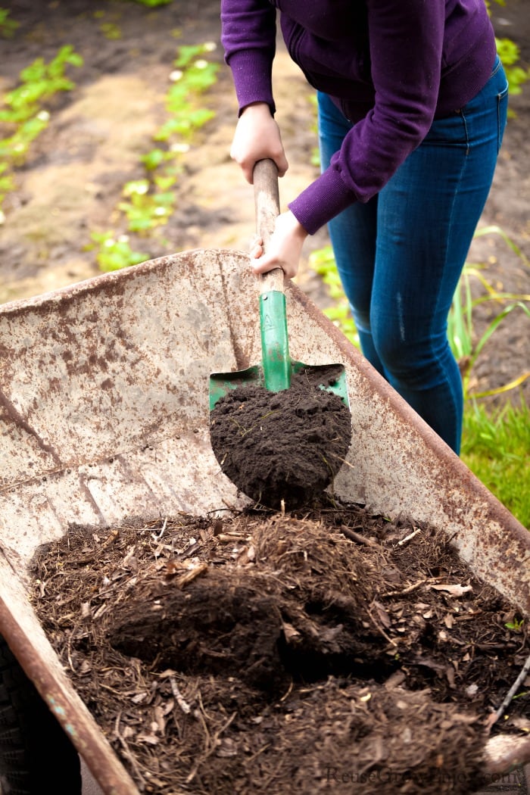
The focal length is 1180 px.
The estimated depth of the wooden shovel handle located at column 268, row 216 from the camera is 190 cm.
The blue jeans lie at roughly 189 cm from the camera.
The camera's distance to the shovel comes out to 187 cm.
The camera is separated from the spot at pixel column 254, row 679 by 160 cm.
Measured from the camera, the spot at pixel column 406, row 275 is 192 cm away.
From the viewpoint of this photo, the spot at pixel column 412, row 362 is 203 cm away.
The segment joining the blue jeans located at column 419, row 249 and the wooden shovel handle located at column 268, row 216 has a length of 25 cm.
